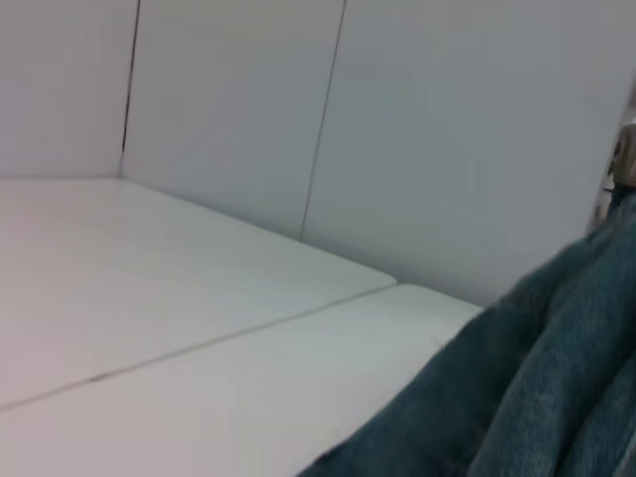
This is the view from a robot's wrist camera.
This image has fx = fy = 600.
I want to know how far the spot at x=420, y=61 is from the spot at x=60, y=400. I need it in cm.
Around 61.0 centimeters.
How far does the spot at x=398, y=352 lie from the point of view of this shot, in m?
Around 0.557 meters.
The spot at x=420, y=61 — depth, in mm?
Around 794 millimeters.
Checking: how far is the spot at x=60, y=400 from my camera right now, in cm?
Around 38.3 centimeters.
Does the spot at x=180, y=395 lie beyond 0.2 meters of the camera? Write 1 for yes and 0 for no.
1
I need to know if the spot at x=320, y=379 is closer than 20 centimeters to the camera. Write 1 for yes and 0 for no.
0
